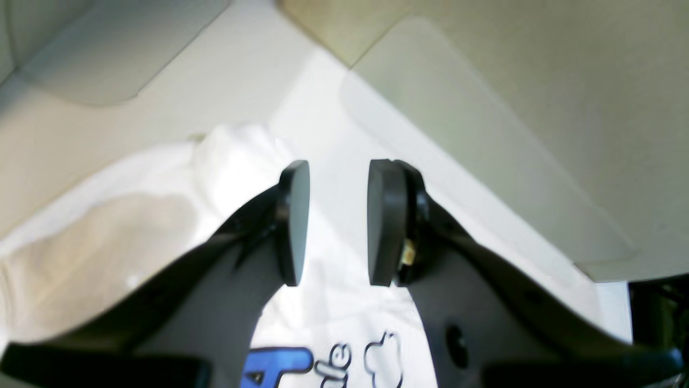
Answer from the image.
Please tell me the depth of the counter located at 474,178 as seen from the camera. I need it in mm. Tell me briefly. Around 443 mm.
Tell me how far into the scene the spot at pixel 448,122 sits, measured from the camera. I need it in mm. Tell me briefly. Maybe 383 mm.
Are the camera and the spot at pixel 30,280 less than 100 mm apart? nope
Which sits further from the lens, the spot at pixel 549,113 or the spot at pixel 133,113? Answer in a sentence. The spot at pixel 549,113 is further away.
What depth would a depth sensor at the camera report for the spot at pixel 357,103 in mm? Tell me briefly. 374 mm.
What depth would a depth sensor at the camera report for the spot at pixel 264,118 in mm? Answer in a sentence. The camera is 295 mm from the spot at pixel 264,118.
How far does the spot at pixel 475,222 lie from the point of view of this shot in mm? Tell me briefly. 439 mm from the camera.
